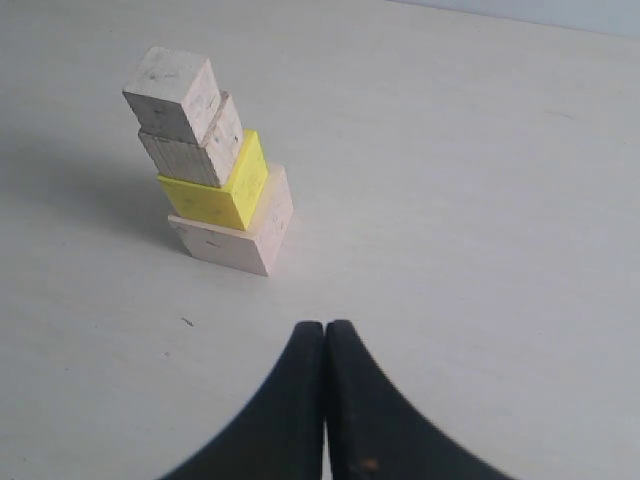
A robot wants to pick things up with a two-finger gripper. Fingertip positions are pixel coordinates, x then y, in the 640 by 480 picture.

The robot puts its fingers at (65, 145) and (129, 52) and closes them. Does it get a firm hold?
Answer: No

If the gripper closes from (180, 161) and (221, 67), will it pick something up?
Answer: Yes

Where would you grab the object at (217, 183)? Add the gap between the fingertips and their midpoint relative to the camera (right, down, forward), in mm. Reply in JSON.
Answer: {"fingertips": [[116, 113], [247, 102]], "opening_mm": 86, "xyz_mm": [-89, -73, 322]}

